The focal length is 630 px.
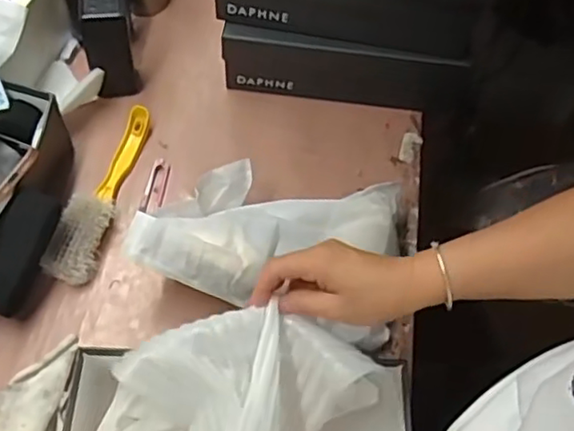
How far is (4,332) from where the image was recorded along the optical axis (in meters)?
0.647

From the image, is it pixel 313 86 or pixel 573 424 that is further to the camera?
pixel 313 86

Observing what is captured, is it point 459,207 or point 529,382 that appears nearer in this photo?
point 529,382

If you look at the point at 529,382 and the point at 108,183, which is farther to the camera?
the point at 108,183

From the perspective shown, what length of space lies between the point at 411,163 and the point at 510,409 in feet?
1.334

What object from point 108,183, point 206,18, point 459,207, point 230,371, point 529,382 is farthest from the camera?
point 459,207

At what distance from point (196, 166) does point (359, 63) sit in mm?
235

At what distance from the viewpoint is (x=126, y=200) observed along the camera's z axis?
0.753 meters

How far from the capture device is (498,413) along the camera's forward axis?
444 millimetres

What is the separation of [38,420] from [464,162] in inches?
34.99

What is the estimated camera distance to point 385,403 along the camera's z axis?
0.552 metres

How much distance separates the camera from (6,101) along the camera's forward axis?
704mm

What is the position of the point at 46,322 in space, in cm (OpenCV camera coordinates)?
(-25.2, 11.2, 65.9)

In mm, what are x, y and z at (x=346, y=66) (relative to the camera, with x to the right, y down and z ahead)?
(73, -183, 778)

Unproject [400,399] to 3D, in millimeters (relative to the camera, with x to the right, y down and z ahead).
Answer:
(99, 160, 552)

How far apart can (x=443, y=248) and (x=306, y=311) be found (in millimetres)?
120

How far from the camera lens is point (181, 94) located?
81.8 cm

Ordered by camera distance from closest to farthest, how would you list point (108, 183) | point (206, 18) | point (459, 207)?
point (108, 183) < point (206, 18) < point (459, 207)

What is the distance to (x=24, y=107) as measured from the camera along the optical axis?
710 mm

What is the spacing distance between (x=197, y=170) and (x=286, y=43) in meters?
0.186

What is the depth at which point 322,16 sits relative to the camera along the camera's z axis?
722mm

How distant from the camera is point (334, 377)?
49.3 cm

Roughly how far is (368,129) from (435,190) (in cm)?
47.2
